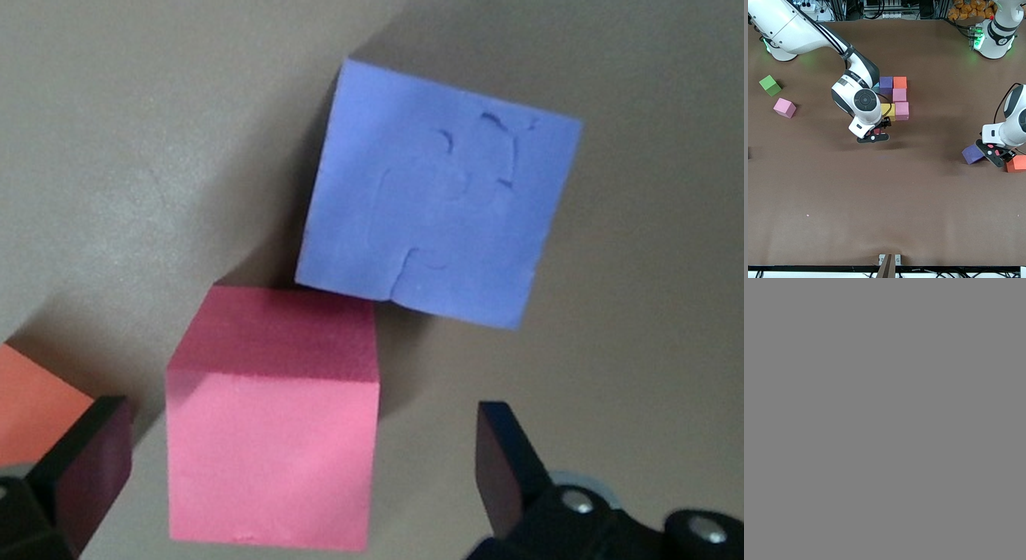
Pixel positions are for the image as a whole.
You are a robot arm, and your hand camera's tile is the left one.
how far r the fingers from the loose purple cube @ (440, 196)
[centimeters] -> 7.6 centimetres
